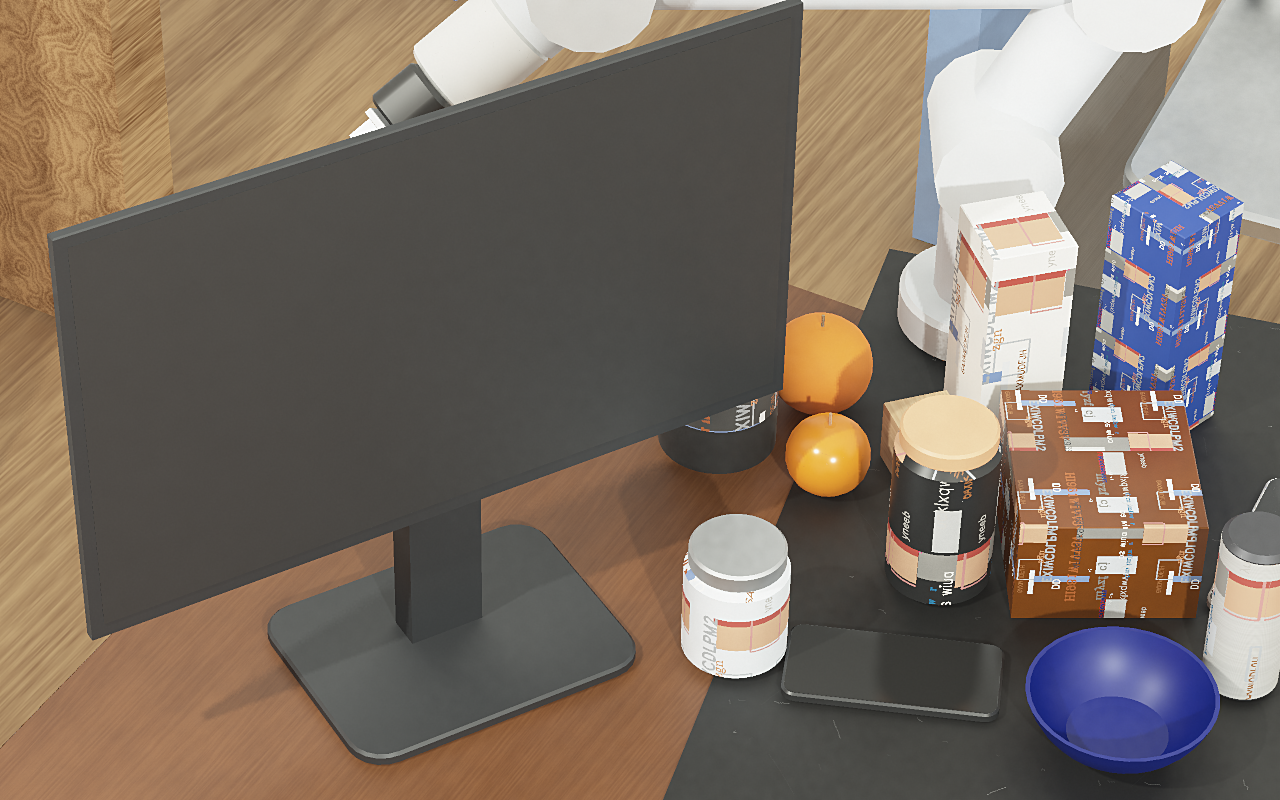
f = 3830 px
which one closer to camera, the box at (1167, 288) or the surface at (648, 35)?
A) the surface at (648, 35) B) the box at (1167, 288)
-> B) the box at (1167, 288)
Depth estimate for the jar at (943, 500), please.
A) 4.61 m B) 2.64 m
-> B) 2.64 m
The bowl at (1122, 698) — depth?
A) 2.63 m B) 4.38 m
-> A) 2.63 m
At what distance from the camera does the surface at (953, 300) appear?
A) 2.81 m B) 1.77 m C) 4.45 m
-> A) 2.81 m
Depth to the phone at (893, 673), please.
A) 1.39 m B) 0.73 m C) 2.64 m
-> C) 2.64 m
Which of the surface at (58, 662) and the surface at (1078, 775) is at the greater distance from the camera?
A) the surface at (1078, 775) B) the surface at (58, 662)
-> B) the surface at (58, 662)
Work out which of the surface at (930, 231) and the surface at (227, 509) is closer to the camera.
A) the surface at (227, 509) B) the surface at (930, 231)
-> A) the surface at (227, 509)
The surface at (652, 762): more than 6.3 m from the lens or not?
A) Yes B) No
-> B) No
